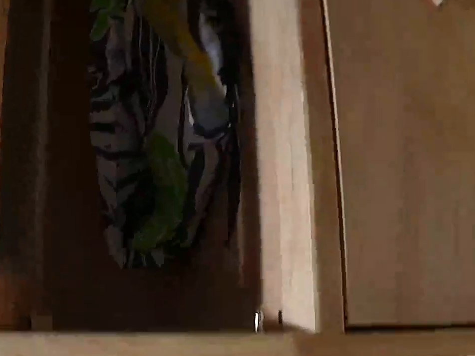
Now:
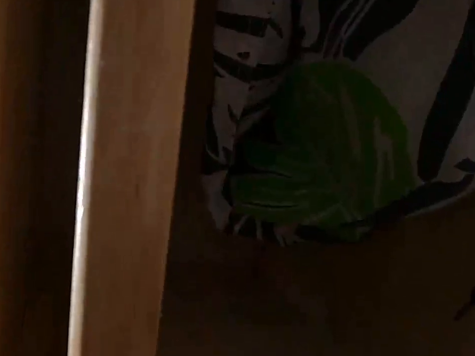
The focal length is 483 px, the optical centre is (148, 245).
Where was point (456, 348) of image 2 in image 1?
[232, 264]
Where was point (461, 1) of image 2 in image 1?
[180, 76]
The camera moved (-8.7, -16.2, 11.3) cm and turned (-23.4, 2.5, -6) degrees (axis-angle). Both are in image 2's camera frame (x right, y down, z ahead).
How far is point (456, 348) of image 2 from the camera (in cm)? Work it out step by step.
In image 1: (232, 264)
Lens distortion: too large to triangulate
Depth by eye ≈ 20.4 cm
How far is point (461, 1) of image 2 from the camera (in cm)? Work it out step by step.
In image 1: (180, 76)
Lens distortion: too large to triangulate
Depth by eye ≈ 16.4 cm
